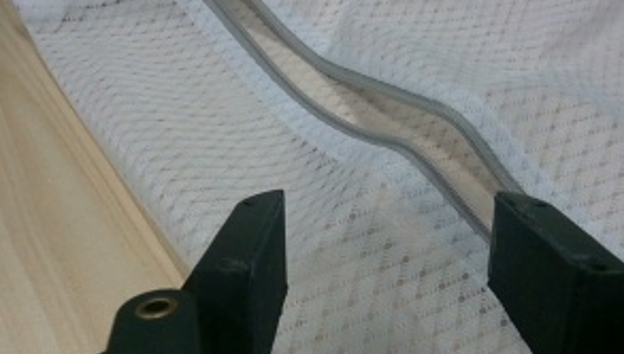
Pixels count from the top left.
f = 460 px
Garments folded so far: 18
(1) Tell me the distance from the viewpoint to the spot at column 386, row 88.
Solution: ~17.5 cm
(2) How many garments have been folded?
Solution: 18 garments
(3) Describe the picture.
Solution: Dark gripper fingers are held over a white, perforated fabric with a grey-edged opening, lying on a light wooden surface.
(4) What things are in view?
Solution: A white mesh fabric with grey edging, a pale wooden surface and two dark gripper fingers.
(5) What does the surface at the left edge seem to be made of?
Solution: Light-coloured wood
